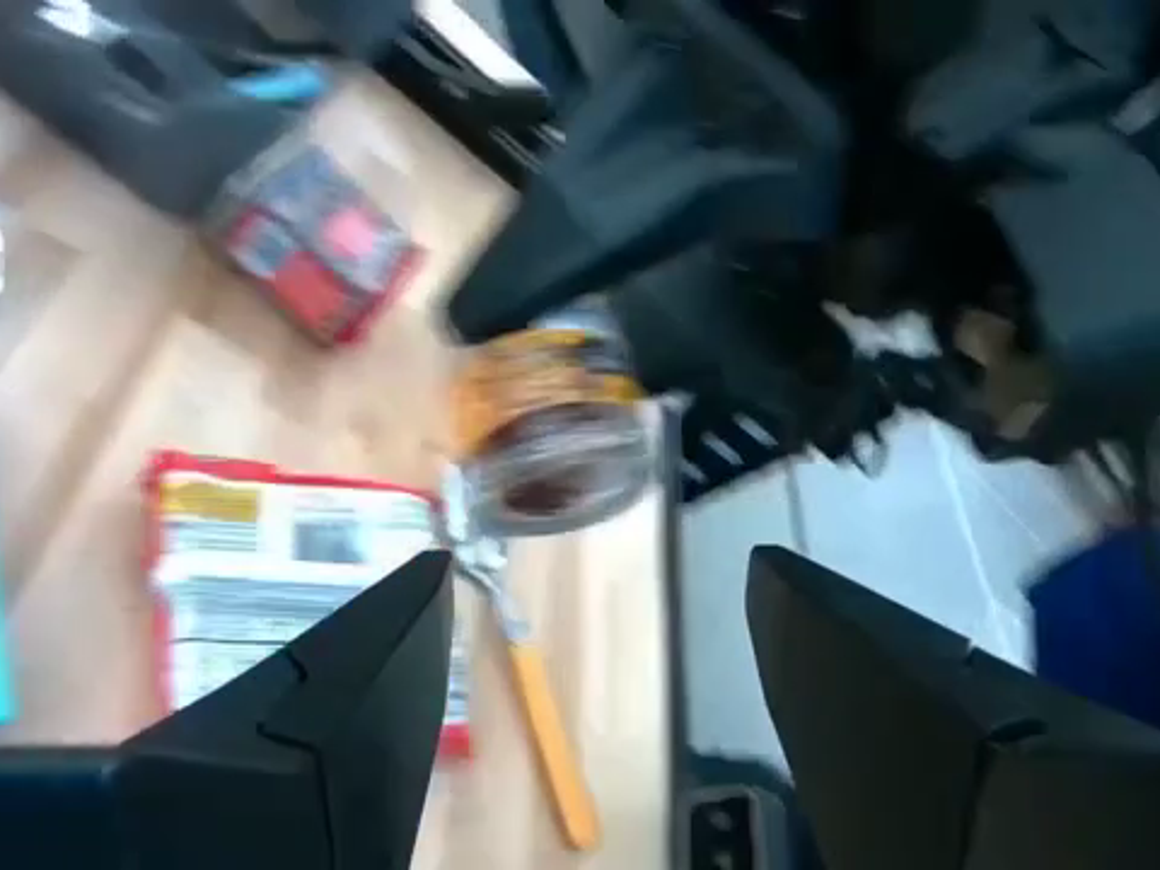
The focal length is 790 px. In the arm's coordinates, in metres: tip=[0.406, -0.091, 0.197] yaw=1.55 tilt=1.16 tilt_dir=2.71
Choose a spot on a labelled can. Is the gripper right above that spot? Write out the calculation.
Labelled can: pixel (552, 436)
Spot straight below the gripper: (97, 816)
Gap right in the image ≈ 0.007 m
Gap up in the image ≈ 0.039 m
Image right, in the arm's axes = (cos(yaw), sin(yaw)) = (cos(1.55), sin(1.55)) = (0.021, 1.000)
Image up, in the arm's axes = (-sin(yaw), cos(yaw)) = (-1.000, 0.021)
Move = gap right × image right + gap up × image up = 0.007 × (0.021, 1.000) + 0.039 × (-1.000, 0.021) = (-0.039, 0.008) m
New position = tip + move = (0.406, -0.091) + (-0.039, 0.008) = (0.367, -0.083) m
Length of the move = √((-0.039)² + 0.008²) = 0.040 m
Lined up (within 0.02 m)? 0.040 ≥ 0.02, so no
